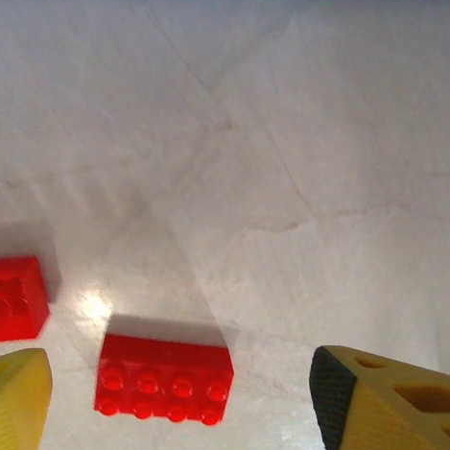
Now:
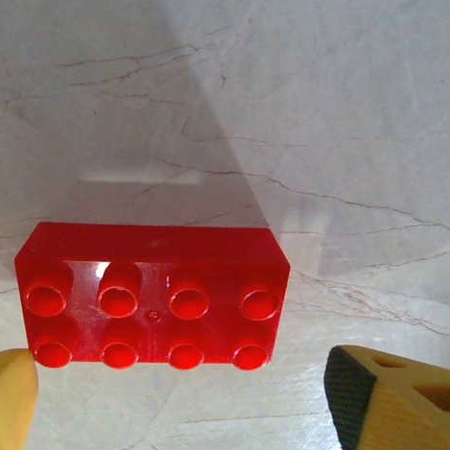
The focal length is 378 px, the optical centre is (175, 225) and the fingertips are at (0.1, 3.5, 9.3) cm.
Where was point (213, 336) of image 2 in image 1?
[192, 406]
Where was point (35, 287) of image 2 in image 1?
[108, 375]
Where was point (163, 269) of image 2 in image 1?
[171, 369]
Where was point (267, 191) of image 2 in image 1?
[229, 328]
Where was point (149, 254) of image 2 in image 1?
[165, 361]
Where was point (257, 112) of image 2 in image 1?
[227, 292]
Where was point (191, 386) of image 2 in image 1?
[178, 433]
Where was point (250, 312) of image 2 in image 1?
[212, 396]
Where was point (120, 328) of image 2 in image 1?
[145, 398]
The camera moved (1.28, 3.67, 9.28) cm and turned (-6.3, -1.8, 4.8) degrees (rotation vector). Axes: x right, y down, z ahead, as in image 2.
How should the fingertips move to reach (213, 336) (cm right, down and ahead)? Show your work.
Same point in image 1: (192, 406)
Lens distortion: small, but there's too little parallax to triangulate reliably
Depth ≈ 9.3 cm
Right of the camera = (x - centre x) * depth / focal length = (213 - 175) * 9.3 / 378 = 0.9 cm
Down from the camera = (y - centre y) * depth / focal length = (336 - 225) * 9.3 / 378 = 2.7 cm
Offset = (right, down, depth) - fingertips = (0.9, 2.7, 9.3) - (0.1, 3.5, 9.3) = (0.8, -0.8, 0.0) cm
Would closing now pinch that exact spot? yes
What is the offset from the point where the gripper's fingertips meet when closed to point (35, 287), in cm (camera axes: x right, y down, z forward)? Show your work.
Same point in image 1: (108, 375)
Lens distortion: small
Without the rotation = (108, 375) rotated by (6.3, 1.8, -4.8) degrees = (133, 333)
Parallax in x = 133 - 35 = 98 px
Pixels from centre = 133 - 175 = -42 px
Depth = (focal length * move right - pixels from centre * move ahead) / parallax = (378 * 1.28 - (-42) * 9.28) / 98 = (483.84 - (-389.76)) / 98 = 873.6 / 98 = 8.9 cm
Right of the camera = (x - centre x) * depth / focal length = (35 - 175) * 8.9 / 378 = -3.3 cm
Down from the camera = (y - centre y) * depth / focal length = (287 - 225) * 8.9 / 378 = 1.5 cm
Offset = (right, down, depth) - fingertips = (-3.3, 1.5, 8.9) - (0.1, 3.5, 9.3) = (-3.4, -2.0, -0.4) cm
Would closing now pinch that exact spot? no
